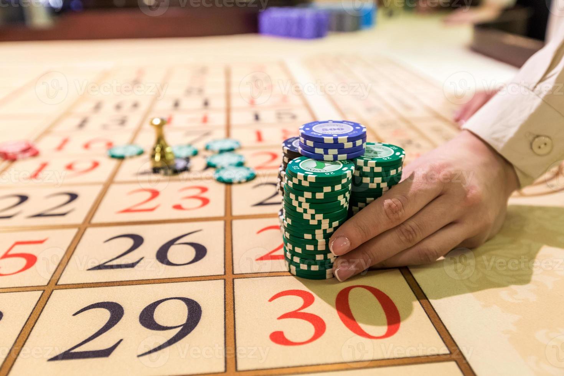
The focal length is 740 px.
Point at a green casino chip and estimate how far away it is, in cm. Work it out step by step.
Pixel: (320, 169)
Endpoints: (286, 169), (353, 170)
Size in the image = sqrt((353 - 286)^2 + (170 - 169)^2) = 67 px
Real size: about 4.0 cm
Depth = focal length * real size / size in the image = 740 * 4.0 / 67 = 44.2 cm
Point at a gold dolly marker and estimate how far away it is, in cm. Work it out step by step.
Pixel: (164, 152)
Endpoints: (153, 117), (172, 174)
Size in the image = sqrt((172 - 153)^2 + (174 - 117)^2) = 60 px
Real size: about 5.3 cm
Depth = focal length * real size / size in the image = 740 * 5.3 / 60 = 65.4 cm
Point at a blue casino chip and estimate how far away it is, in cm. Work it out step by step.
Pixel: (333, 131)
Endpoints: (299, 131), (365, 131)
Size in the image = 365 - 299 = 66 px
Real size: about 4.2 cm
Depth = focal length * real size / size in the image = 740 * 4.2 / 66 = 47.1 cm
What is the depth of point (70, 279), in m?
0.466
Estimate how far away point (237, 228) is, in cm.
53.1
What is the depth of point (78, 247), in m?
0.506
